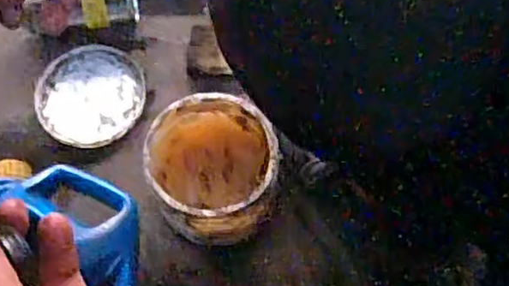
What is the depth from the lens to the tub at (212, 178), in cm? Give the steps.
Opposite edges: (212, 92), (212, 245)
Actual size across the line of sight ≈ 18.9 cm
Apparent size = 245 - 92 = 153 px
Focal length ≈ 650 px
Depth = focal length * actual size / apparent size = 650 * 18.9 / 153 = 80.3 cm
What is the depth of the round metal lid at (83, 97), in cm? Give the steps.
Opposite edges: (34, 97), (147, 97)
Actual size across the line of sight ≈ 16.0 cm
Apparent size = 147 - 34 = 113 px
Depth = focal length * actual size / apparent size = 650 * 16.0 / 113 = 92.0 cm
